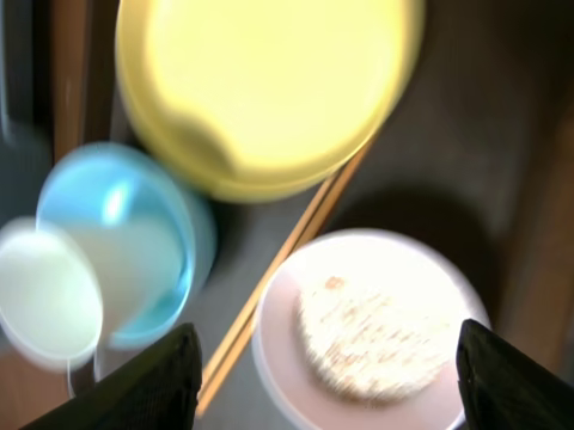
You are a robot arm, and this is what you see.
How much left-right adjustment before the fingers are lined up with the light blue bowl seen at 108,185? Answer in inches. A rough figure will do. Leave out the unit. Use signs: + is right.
-6
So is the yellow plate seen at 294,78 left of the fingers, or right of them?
left
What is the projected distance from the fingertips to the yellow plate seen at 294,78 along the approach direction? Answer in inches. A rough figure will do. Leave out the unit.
7
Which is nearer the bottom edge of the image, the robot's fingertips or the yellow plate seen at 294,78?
the robot's fingertips
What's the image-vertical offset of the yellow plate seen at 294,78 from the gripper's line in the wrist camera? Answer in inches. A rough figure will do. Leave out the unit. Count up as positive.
+2
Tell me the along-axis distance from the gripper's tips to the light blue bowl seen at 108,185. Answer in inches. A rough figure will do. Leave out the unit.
7
